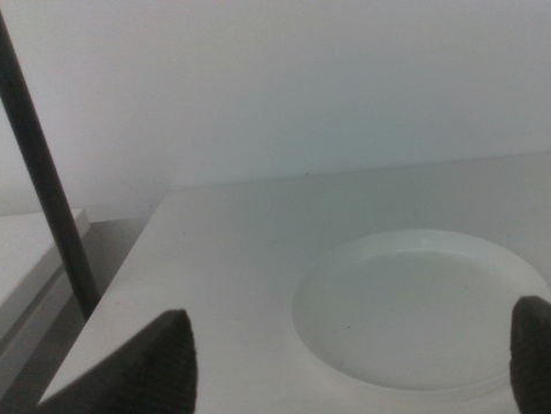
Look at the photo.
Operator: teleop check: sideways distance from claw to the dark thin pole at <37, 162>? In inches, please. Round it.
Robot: left by 9
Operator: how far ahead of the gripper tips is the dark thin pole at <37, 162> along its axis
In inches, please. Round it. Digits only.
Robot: 12
